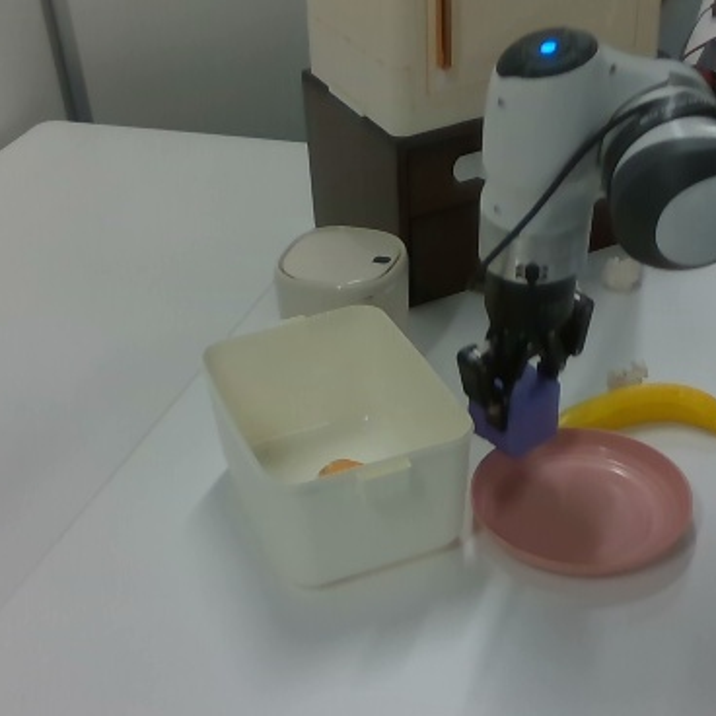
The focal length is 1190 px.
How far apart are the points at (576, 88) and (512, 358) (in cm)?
25.8
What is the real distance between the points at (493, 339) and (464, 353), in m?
0.028
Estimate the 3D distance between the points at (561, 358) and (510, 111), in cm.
28.0
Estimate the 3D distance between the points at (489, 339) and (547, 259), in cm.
10.8
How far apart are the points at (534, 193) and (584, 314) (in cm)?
19.3
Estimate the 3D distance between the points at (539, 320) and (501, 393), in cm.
9.0
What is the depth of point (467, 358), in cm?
98.7
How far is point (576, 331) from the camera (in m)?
1.046
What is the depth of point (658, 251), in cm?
81.1
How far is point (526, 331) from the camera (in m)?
0.969
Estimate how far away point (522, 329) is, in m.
0.968
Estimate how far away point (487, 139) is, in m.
0.871
